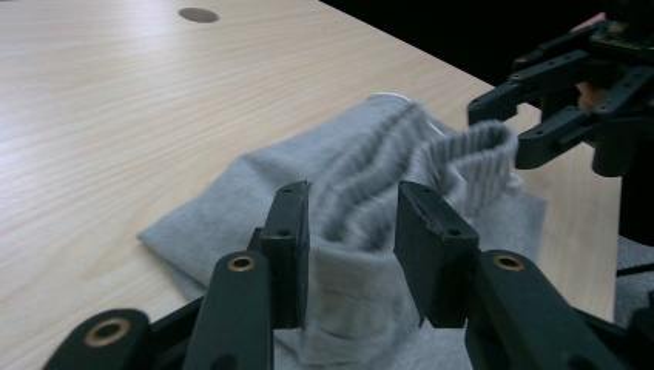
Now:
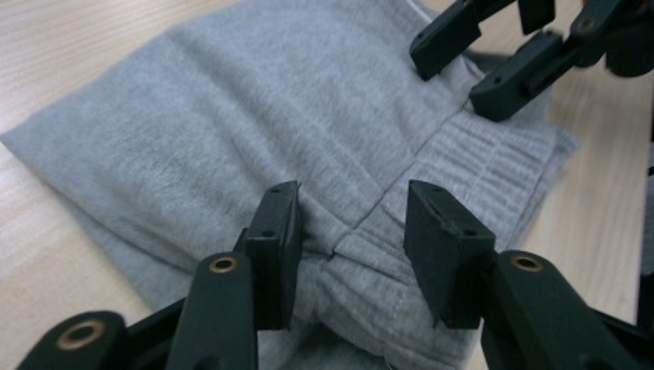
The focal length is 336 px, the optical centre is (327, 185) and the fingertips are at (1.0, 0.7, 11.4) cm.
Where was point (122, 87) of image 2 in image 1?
[228, 190]
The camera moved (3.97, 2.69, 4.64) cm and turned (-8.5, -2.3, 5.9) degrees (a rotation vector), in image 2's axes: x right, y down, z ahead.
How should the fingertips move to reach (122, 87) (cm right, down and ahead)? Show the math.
Same point in image 1: (228, 190)
Lens distortion: small
Without the rotation = (228, 190) rotated by (8.5, 2.3, -5.9) degrees = (240, 150)
Shift in x = 240 - 122 = 118 px
Pixels from centre = 240 - 327 = -87 px
Depth = (focal length * move right - pixels from centre * move ahead) / shift = (336 * 3.97 - (-87) * 4.64) / 118 = (1333.92 - (-403.68)) / 118 = 1737.6 / 118 = 14.7 cm
Right of the camera = (x - centre x) * depth / focal length = (122 - 327) * 14.7 / 336 = -9.0 cm
Down from the camera = (y - centre y) * depth / focal length = (87 - 185) * 14.7 / 336 = -4.3 cm
From the fingertips = (right, down, depth) - fingertips = (-9.0, -4.3, 14.7) - (1.0, 0.7, 11.4) = (-10.0, -5.0, 3.3) cm
Between the fingers? no
